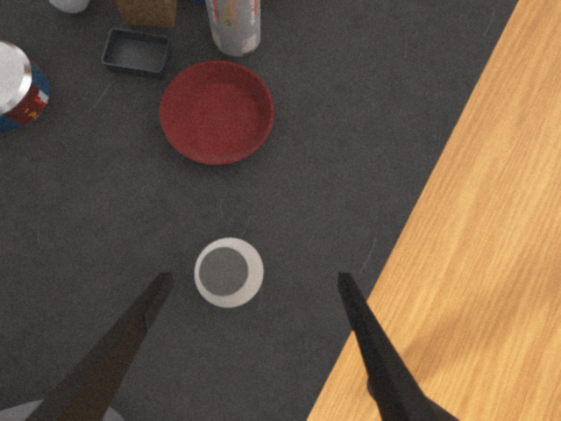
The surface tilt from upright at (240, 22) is 0 deg.
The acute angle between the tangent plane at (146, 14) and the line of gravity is 0 deg.
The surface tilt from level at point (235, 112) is 0 deg.
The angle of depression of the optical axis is 78 deg.
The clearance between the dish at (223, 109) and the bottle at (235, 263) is 8.0 cm.
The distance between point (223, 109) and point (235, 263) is 20.4 cm.
